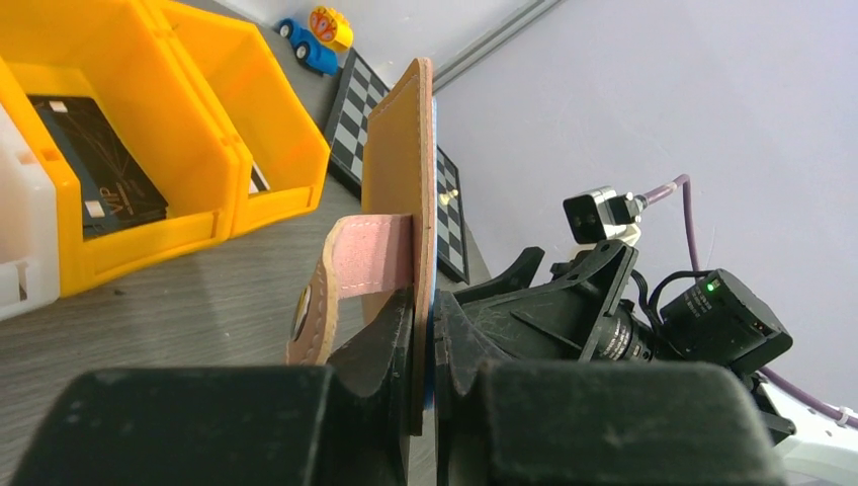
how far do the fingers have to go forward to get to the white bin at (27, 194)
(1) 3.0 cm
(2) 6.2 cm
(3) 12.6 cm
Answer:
2
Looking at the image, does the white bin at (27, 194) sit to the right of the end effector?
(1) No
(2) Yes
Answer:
1
